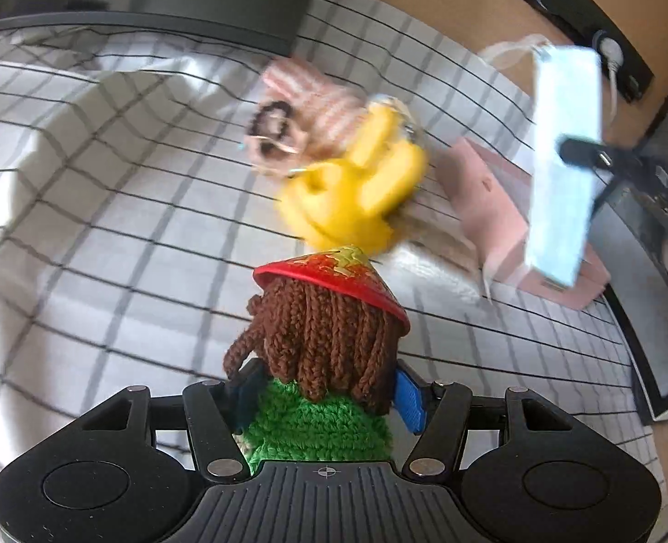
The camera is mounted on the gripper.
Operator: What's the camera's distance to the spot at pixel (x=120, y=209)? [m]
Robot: Roughly 0.194 m from the viewpoint.
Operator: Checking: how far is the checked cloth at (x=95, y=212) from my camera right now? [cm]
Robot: Approximately 18.3 cm.
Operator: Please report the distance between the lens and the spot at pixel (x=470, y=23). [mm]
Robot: Roughly 346 mm from the viewpoint.
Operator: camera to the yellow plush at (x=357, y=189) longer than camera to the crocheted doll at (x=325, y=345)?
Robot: Yes
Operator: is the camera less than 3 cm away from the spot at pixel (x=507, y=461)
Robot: No
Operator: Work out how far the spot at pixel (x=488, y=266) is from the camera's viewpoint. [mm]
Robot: About 315 mm.
